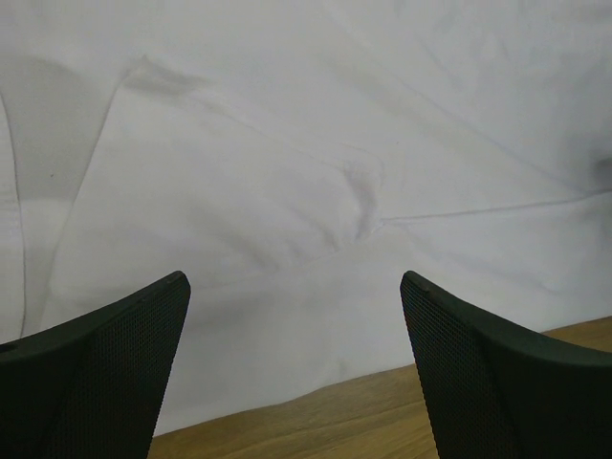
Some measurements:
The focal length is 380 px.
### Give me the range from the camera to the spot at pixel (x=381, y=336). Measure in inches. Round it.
Looks like 10 inches.

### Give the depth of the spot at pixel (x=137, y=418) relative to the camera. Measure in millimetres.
Maybe 105 millimetres.

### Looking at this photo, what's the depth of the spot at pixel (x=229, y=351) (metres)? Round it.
I'd estimate 0.22 metres.

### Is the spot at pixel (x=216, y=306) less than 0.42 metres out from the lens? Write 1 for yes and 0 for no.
1

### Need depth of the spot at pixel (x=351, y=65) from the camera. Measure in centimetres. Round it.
Somewhere near 26 centimetres.

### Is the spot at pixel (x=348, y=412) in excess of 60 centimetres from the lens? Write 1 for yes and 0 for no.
0

